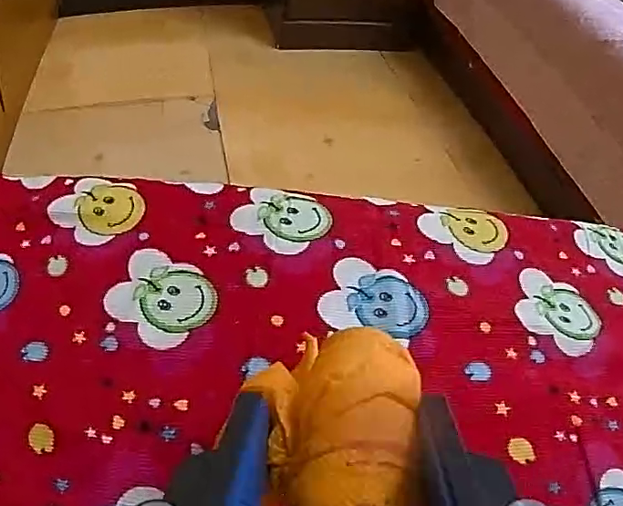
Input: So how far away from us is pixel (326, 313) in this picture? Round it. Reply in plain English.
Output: It's roughly 7 in from the lens.
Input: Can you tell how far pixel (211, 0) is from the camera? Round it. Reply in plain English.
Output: The depth is 65 in.
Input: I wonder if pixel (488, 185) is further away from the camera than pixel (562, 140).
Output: Yes.
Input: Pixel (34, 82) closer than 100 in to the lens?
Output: Yes.
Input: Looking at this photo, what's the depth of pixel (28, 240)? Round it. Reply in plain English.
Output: Estimated at 8 in.
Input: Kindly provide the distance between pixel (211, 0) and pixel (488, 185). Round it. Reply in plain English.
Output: That's roughly 43 in.
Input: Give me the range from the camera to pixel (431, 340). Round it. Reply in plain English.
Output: Roughly 7 in from the viewpoint.
